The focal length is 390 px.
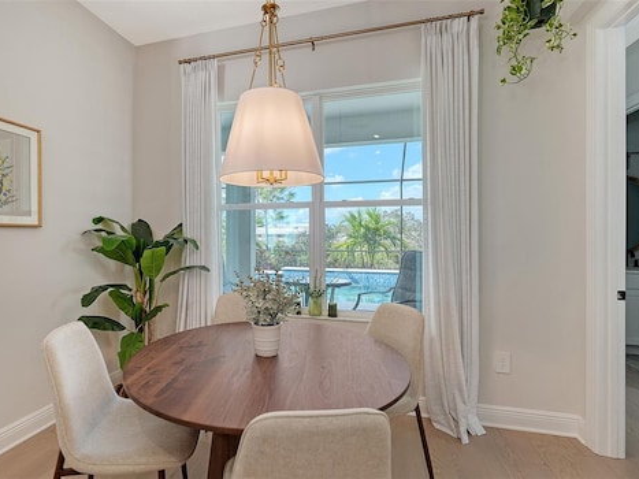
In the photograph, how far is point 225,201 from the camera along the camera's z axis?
318 cm

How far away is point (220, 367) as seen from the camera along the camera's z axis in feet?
4.88

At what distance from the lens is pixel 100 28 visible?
2841 mm

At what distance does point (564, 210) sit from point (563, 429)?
4.37 ft

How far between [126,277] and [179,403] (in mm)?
2332

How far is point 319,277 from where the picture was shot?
3.00 meters

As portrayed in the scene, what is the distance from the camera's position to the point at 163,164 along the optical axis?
319 cm

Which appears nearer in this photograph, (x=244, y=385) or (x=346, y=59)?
(x=244, y=385)

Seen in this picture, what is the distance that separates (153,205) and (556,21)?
9.87 ft

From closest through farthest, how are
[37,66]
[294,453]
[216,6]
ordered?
1. [294,453]
2. [37,66]
3. [216,6]

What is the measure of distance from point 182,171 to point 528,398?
2.89 metres

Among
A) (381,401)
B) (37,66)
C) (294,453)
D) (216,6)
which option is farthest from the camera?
(216,6)

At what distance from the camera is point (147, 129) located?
322 centimetres

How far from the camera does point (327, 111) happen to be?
9.85 feet

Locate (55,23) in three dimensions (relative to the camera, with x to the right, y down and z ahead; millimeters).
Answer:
(-1753, -1432, 2431)

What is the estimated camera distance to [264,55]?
9.66 ft

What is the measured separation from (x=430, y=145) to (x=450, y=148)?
0.42 feet

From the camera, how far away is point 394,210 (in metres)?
2.91

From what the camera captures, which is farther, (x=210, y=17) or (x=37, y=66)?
(x=210, y=17)

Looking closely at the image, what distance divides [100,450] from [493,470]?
192 centimetres

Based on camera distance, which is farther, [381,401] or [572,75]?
[572,75]

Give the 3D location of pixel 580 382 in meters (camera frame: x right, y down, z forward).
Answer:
(1.55, 0.86, 2.55)

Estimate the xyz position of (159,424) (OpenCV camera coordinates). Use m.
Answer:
(-0.62, 0.72, 1.47)
